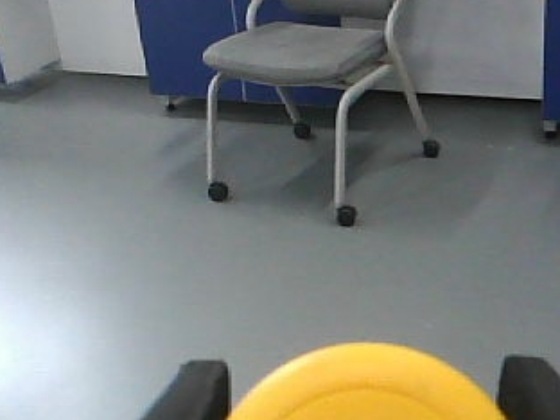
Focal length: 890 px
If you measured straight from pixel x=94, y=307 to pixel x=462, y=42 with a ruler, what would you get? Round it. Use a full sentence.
distance from pixel x=94, y=307 to pixel x=462, y=42 is roughly 1.7 m

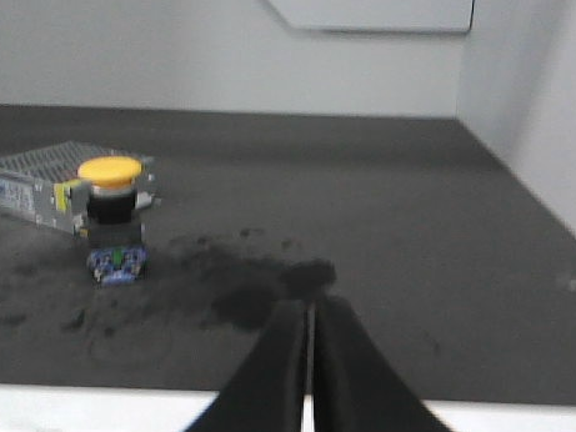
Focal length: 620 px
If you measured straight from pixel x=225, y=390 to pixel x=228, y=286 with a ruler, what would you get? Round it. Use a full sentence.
distance from pixel x=225, y=390 to pixel x=228, y=286 is roughly 0.3 m

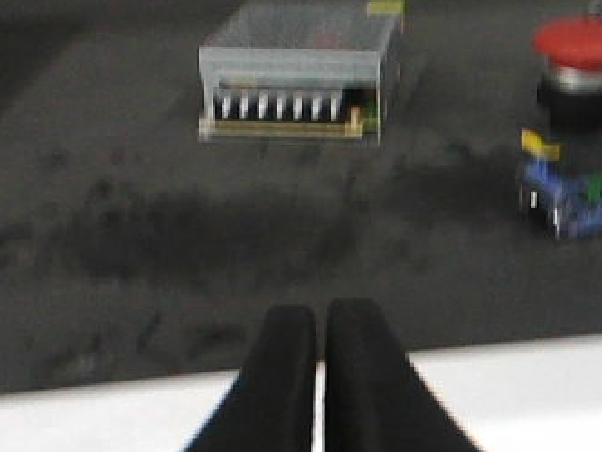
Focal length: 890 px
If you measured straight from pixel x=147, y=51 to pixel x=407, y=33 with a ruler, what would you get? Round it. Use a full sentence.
distance from pixel x=147, y=51 to pixel x=407, y=33 is roughly 0.2 m

